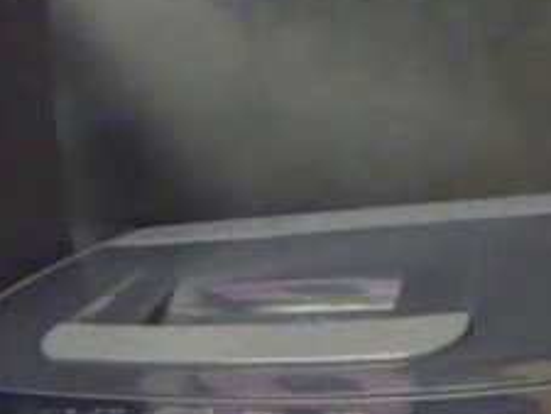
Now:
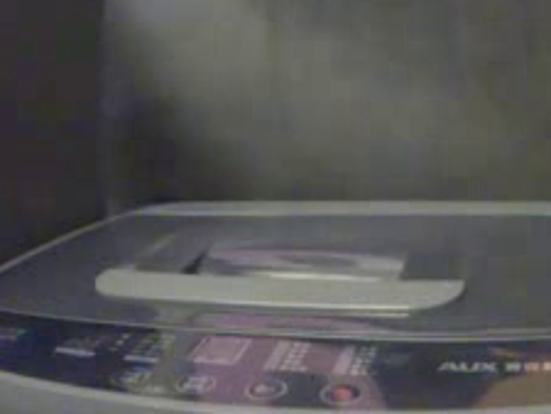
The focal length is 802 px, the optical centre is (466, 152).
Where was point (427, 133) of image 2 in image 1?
[422, 127]
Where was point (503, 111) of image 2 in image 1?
[504, 96]
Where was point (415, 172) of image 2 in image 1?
[413, 171]
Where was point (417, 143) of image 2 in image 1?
[412, 138]
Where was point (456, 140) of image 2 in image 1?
[455, 132]
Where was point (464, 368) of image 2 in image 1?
out of view
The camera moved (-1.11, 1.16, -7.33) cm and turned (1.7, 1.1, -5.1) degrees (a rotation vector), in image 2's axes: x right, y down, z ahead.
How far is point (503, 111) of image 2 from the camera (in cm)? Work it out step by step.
In image 1: (504, 96)
Lens distortion: too large to triangulate
Depth by eye ≈ 72.2 cm
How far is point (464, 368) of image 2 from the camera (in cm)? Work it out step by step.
In image 1: out of view, so can't triangulate
Depth by eye ≈ 32.0 cm
